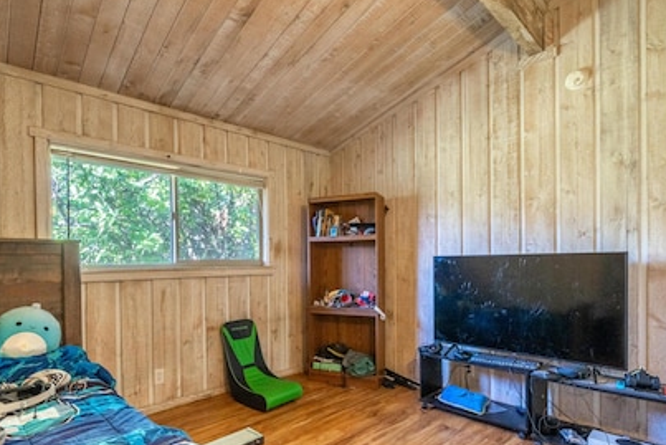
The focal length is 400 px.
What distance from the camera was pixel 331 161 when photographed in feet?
14.4

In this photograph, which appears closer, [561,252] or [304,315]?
[561,252]

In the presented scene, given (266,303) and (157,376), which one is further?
(266,303)

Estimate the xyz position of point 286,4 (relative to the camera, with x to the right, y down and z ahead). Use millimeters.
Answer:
(-282, -1258, 2498)

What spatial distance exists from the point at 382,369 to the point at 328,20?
9.17 feet

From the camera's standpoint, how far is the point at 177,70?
9.08 feet

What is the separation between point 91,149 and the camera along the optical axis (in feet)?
8.96

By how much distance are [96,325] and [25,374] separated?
2.76 ft

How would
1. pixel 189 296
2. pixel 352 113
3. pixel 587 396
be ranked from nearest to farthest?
pixel 587 396 < pixel 189 296 < pixel 352 113

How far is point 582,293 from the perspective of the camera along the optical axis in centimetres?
247

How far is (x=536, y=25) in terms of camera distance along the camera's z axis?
2.92 metres

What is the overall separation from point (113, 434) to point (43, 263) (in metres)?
1.58

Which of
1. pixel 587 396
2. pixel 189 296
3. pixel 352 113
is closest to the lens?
pixel 587 396

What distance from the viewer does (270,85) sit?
3167 millimetres

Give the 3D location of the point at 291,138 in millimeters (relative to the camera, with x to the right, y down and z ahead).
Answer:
(-412, -782, 3955)

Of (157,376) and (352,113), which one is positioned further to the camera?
(352,113)

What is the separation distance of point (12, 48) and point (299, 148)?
2.33 m

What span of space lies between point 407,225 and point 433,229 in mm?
270

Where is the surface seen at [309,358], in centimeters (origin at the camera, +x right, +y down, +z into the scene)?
(-23, 133, 375)

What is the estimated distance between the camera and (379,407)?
2993 millimetres

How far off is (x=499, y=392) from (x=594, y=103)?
7.06 feet

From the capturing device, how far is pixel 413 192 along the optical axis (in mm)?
3650

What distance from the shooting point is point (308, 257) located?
3933 millimetres
